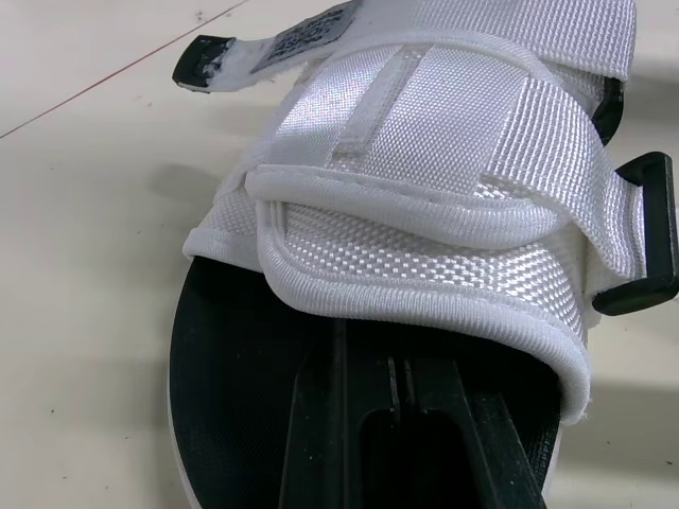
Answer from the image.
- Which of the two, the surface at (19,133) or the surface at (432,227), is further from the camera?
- The surface at (19,133) sits farther back.
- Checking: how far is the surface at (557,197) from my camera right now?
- Somewhere near 0.068 meters.
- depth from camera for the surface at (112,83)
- It's about 0.206 meters away.
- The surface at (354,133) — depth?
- Roughly 0.078 meters from the viewpoint.
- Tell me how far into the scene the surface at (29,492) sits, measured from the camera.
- Close to 0.092 meters.
